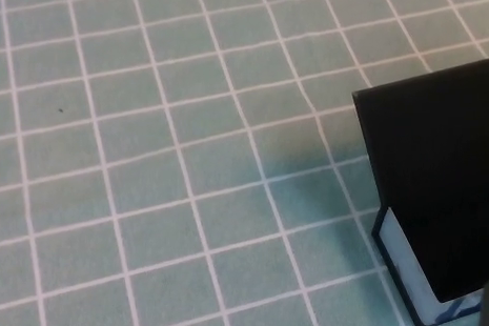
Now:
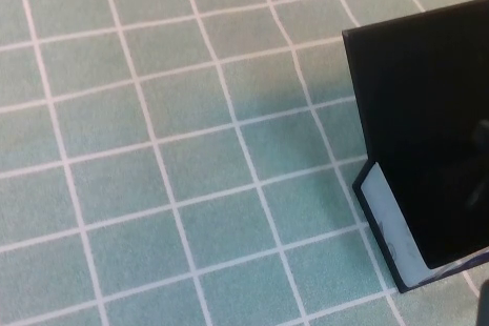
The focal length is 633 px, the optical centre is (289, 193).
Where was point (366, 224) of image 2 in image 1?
[385, 268]
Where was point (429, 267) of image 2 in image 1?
[440, 301]
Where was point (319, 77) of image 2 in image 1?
[340, 138]
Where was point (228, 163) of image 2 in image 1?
[257, 215]
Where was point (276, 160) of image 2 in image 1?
[300, 212]
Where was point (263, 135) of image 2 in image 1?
[289, 190]
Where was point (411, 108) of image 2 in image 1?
[418, 157]
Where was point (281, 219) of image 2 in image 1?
[304, 264]
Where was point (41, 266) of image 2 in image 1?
[89, 307]
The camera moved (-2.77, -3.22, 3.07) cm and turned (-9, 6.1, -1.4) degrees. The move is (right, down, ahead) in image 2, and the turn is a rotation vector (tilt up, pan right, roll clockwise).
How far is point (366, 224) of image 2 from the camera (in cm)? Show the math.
Match in image 1: (385, 268)
Lens distortion: small
Corrected for the turn = (385, 268) rotated by (9, -6.1, 1.4) degrees = (316, 169)
Shift in y = 169 - 224 = -55 px
Pixels from centre = 169 - 193 = -24 px
Depth = (focal length * move down - pixels from centre * move ahead) / shift = (633 * (-3.22) - (-24) * 3.07) / (-55) = (-2038.26 - (-73.68)) / (-55) = -1964.58 / (-55) = 35.7 cm
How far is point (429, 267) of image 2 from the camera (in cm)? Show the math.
Match in image 1: (440, 301)
Lens distortion: small
Corrected for the turn = (440, 301) rotated by (9, -6.1, 1.4) degrees = (367, 202)
Shift in y = 202 - 267 = -65 px
Pixels from centre = 202 - 193 = 9 px
Depth = (focal length * move down - pixels from centre * move ahead) / shift = (633 * (-3.22) - 9 * 3.07) / (-65) = (-2038.26 - 27.63) / (-65) = -2065.89 / (-65) = 31.8 cm
